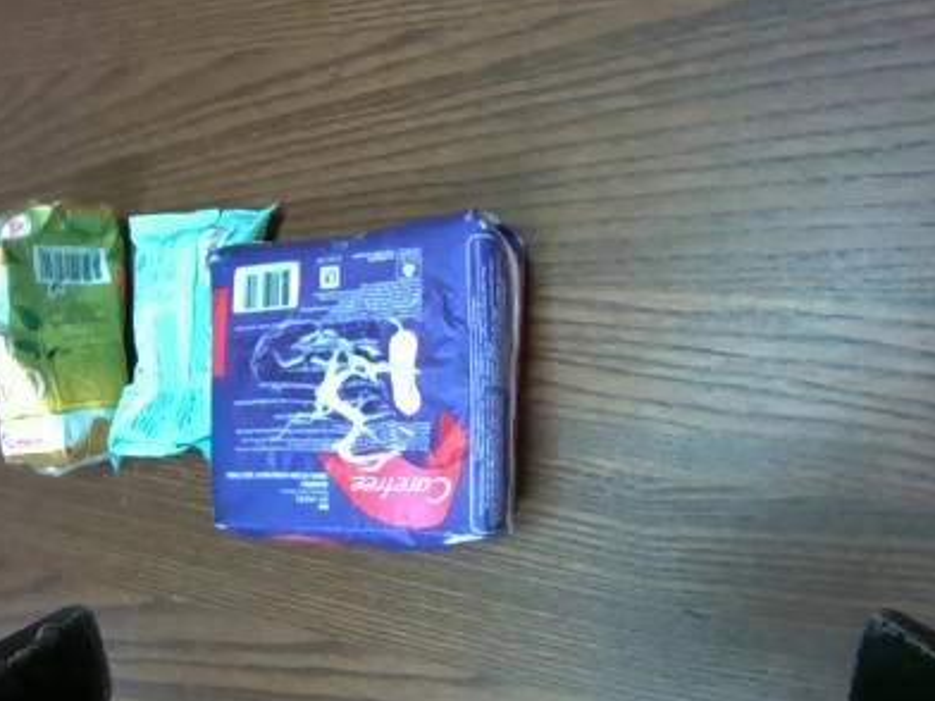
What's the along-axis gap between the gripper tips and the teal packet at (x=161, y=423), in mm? around 245 mm
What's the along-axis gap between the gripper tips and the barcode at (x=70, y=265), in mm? around 262 mm
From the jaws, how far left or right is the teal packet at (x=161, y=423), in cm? 14.8 cm to the left
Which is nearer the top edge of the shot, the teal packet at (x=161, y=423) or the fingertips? the teal packet at (x=161, y=423)
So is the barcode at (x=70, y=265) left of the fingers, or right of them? left
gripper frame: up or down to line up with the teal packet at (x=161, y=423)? down
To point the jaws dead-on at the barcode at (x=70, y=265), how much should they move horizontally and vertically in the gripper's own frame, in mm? 185 mm to the left, 31 mm down
